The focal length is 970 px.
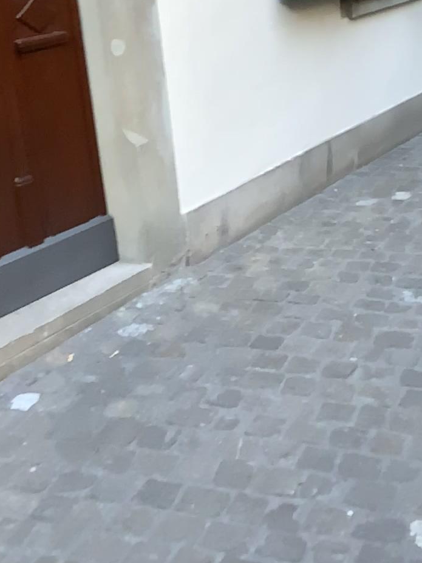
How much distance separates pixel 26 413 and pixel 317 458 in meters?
0.81

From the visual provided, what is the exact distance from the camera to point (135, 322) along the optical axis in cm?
310

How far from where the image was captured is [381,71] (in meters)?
4.74

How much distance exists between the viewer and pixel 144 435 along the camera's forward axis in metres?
2.47

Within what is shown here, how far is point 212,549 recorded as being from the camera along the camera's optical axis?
2.03 metres

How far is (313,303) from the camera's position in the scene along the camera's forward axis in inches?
124

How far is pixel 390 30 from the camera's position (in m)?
4.78

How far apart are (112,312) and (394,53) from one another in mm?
2450

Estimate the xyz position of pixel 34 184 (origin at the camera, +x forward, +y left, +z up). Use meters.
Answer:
(3.12, 0.56, 0.31)

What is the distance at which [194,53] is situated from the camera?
11.2ft

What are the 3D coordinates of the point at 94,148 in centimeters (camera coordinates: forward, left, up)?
(323, 39, 44)

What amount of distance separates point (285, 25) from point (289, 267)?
1.13 metres

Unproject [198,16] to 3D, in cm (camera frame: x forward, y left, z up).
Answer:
(341, 4, 95)

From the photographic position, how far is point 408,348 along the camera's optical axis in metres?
2.81

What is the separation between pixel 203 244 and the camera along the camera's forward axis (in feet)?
11.9
